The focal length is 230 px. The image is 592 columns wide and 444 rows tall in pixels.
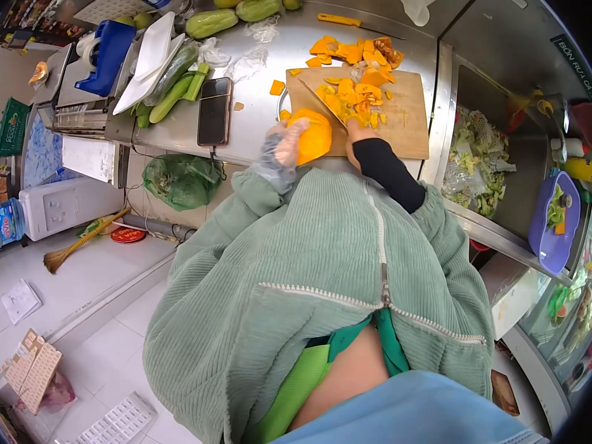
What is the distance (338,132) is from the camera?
0.42m

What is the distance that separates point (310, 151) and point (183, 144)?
1.071 ft

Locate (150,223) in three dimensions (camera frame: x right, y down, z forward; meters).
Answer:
(-1.115, 0.012, 1.488)

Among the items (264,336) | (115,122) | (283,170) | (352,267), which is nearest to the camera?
(264,336)

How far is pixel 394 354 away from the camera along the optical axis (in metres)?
0.15

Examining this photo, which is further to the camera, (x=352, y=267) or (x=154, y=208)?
(x=154, y=208)

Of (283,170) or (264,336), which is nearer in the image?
(264,336)

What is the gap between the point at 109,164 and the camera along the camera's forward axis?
0.48 metres

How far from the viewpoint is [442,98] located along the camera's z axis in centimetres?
39.4

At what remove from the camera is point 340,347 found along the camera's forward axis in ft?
0.50

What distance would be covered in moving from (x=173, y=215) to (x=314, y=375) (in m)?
1.77

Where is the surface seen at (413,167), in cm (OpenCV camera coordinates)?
(25.8, -11.8, 44.0)

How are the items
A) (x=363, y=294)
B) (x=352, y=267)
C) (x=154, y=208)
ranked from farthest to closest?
(x=154, y=208) → (x=352, y=267) → (x=363, y=294)

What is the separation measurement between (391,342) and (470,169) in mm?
757

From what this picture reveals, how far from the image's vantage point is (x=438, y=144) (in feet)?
1.38

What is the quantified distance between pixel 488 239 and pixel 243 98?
732 millimetres

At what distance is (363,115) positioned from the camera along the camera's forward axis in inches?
15.74

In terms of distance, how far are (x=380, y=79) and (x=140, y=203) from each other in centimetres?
186.7

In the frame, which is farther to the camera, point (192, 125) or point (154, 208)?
point (154, 208)

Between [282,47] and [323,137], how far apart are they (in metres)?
0.26

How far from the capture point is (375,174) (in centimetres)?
36.3

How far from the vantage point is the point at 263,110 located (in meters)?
0.45

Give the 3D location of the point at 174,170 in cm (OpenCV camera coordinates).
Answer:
(-73.2, -31.8, 121.3)
